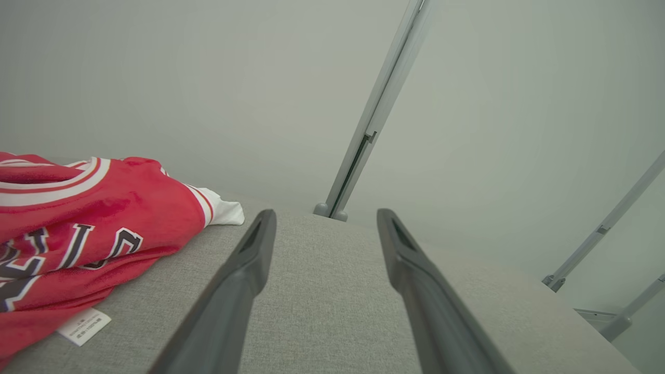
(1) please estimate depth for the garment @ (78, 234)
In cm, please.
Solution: 17.7
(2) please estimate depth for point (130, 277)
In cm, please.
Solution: 20.7
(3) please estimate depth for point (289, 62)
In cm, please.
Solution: 60.2
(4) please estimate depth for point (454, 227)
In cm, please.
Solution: 86.4
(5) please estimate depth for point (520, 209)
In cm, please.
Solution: 85.0
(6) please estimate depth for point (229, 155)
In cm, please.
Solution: 69.1
